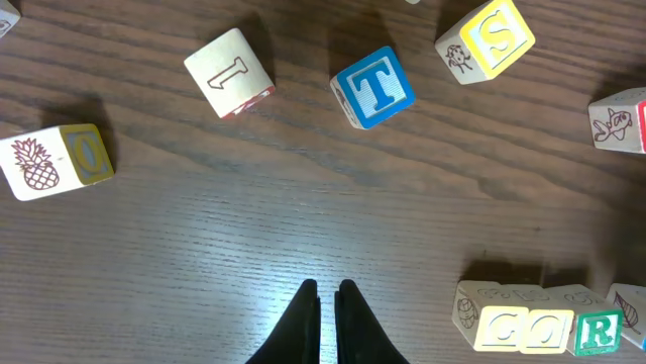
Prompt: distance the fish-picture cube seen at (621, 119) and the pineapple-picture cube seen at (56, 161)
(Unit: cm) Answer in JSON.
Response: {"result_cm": 29.5}

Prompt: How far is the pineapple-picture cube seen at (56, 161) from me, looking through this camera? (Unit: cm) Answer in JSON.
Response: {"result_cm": 15.0}

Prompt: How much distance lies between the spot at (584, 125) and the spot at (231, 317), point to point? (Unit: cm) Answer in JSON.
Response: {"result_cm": 25.3}

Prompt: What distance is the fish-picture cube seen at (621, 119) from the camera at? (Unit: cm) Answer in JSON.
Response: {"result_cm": 18.3}

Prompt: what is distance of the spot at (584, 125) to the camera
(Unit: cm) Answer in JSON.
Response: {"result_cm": 20.3}

